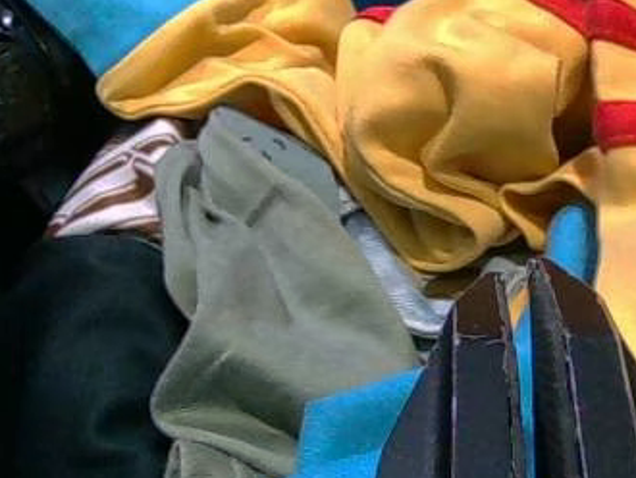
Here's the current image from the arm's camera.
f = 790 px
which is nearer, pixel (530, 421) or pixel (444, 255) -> pixel (530, 421)
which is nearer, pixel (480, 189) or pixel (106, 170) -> pixel (480, 189)
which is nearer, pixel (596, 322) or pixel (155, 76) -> pixel (596, 322)
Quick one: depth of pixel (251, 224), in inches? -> 8.2 inches
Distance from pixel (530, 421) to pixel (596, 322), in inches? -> 0.6 inches
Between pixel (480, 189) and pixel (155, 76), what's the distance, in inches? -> 4.8 inches
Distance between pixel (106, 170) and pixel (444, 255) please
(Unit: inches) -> 4.1 inches
